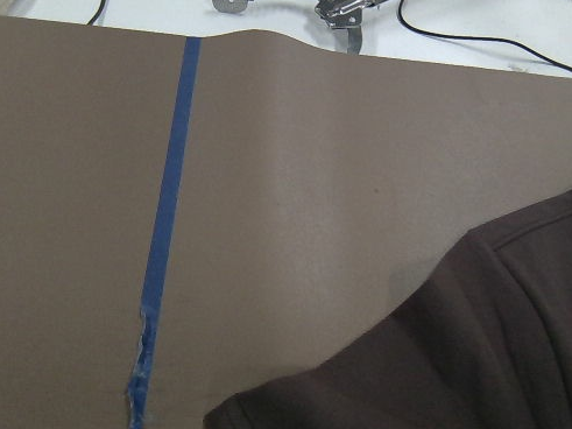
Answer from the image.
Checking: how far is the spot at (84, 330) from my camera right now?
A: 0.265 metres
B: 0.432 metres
A
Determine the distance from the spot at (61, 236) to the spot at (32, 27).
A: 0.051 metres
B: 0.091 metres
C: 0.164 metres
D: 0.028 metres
C
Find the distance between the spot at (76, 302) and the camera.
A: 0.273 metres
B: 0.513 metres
A
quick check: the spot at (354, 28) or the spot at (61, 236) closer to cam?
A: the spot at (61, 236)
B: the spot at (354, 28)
A
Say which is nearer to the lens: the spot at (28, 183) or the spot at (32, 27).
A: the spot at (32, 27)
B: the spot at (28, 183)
B
